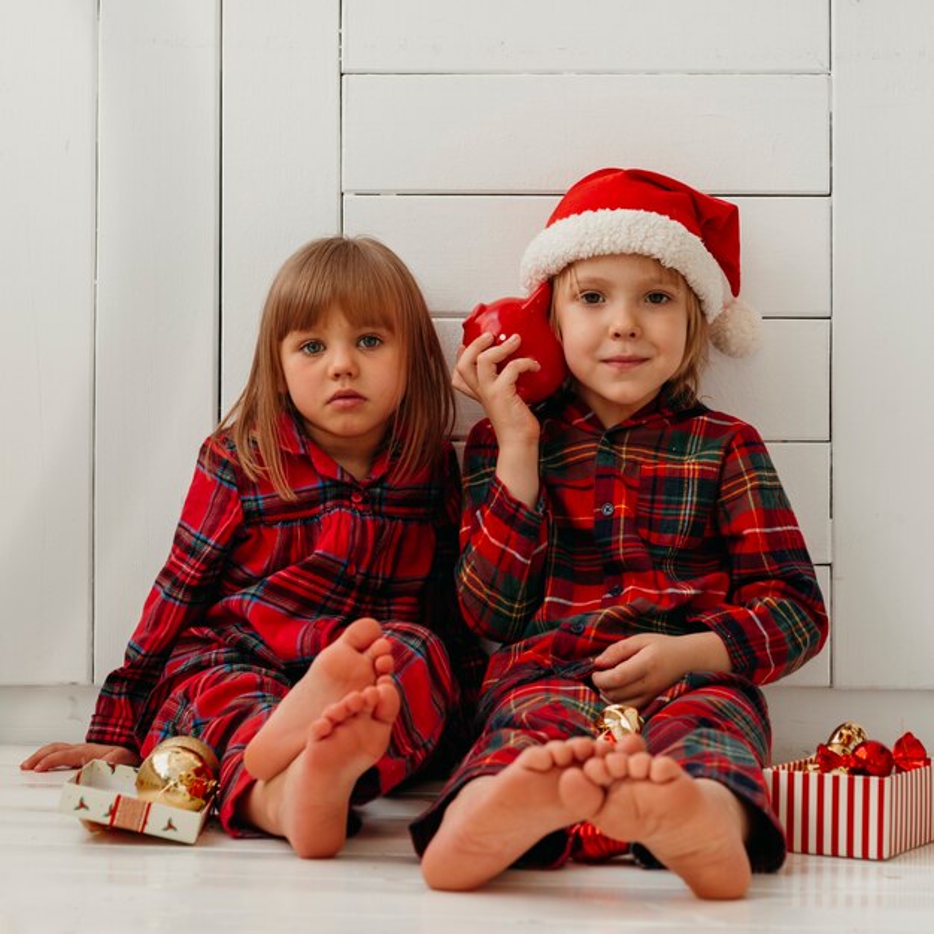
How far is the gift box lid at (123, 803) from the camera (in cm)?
260.5
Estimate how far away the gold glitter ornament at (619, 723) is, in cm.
268.5
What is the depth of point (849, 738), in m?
2.718
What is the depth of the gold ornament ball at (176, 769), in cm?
265.3
